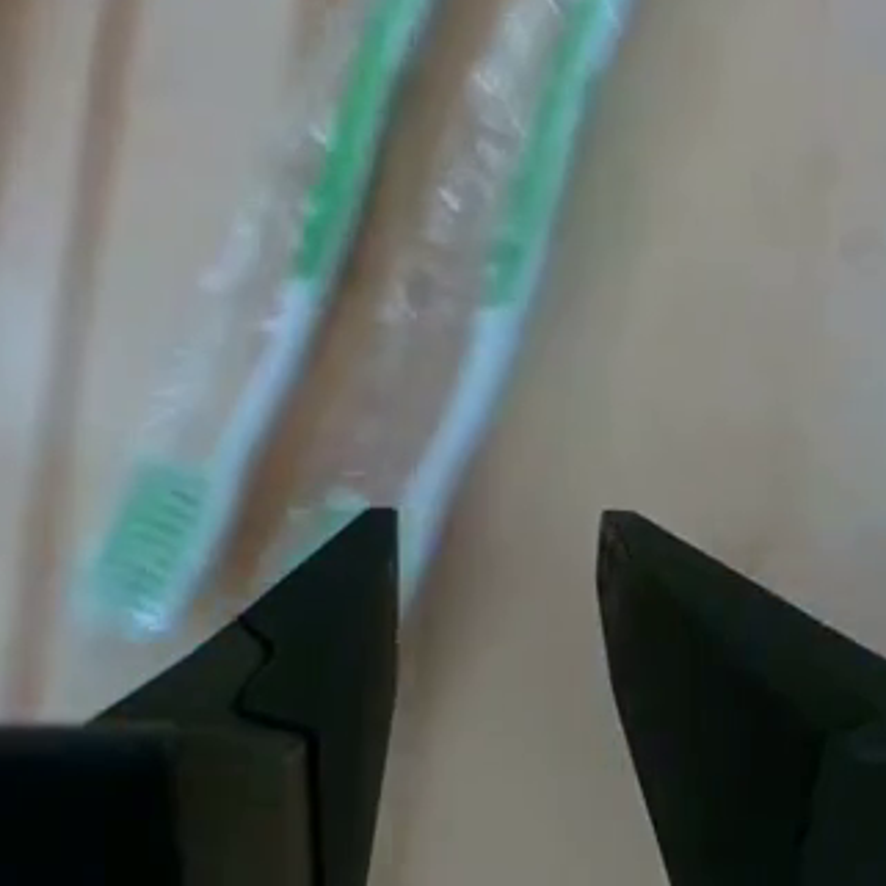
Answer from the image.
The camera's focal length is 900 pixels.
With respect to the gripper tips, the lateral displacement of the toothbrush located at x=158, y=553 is 5.3 centimetres to the left.
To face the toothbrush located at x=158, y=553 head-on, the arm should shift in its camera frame down.
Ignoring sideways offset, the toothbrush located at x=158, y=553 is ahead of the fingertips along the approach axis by 3.4 centimetres.
